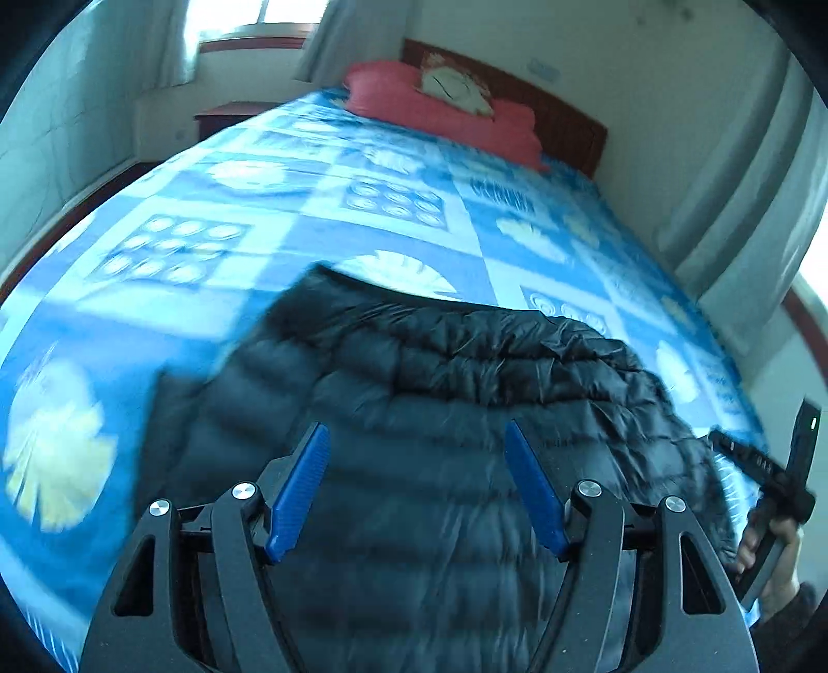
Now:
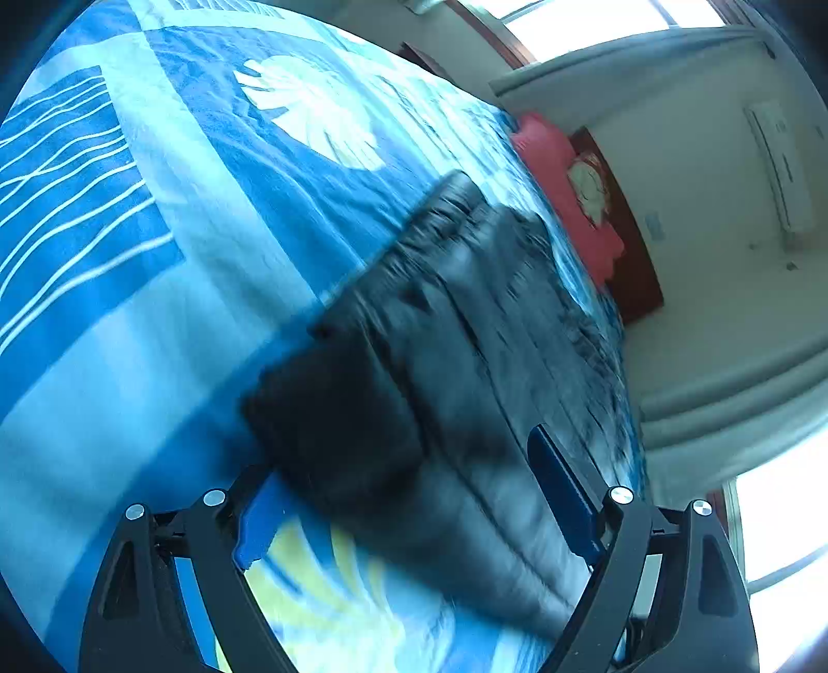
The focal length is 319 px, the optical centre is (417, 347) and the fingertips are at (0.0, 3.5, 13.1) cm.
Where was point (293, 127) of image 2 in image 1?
[28, 504]
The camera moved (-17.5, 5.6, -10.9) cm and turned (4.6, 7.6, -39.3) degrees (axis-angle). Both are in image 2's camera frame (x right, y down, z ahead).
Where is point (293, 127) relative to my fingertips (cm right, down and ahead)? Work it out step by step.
Same point in image 1: (28, 504)
Lens distortion: too large to triangulate
Depth ≈ 15.4 cm
Right of the camera ≈ -7.8 cm
Down from the camera ≈ -13.8 cm
Offset = (right, down, depth) − fingertips = (-7.8, -13.8, 15.4) − (0.0, 3.5, 13.1) = (-7.8, -17.3, 2.3) cm
Would closing now pinch that exact spot? no
